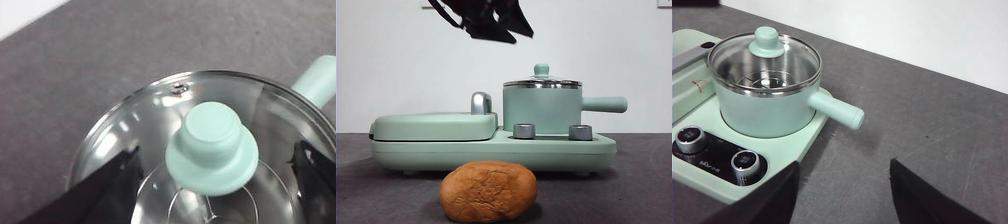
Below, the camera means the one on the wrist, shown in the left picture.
Input: State whether the lid at (195,112) appears left or right of the gripper.
Output: left
Input: With a tolerance of 2 in, is the gripper pointed at the knob at (212,147)? Answer yes or no.
Output: yes
